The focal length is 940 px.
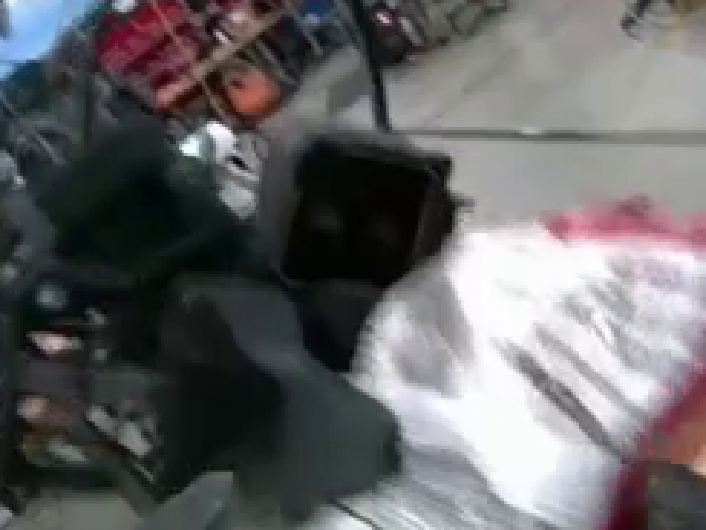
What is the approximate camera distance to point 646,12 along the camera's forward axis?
5.25 metres

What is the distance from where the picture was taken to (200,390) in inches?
9.28

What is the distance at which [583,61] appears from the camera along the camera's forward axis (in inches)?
207.85

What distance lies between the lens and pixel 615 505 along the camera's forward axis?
15.0cm

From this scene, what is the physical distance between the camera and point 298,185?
0.962ft

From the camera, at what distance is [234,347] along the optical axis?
0.23m

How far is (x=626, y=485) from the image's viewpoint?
150mm

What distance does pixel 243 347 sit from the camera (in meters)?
0.23

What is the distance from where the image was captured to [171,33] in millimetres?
5091

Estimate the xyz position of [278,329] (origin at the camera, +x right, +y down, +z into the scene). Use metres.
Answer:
(-0.019, 0.017, 0.235)

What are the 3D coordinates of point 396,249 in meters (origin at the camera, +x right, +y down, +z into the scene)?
(0.014, -0.004, 0.298)
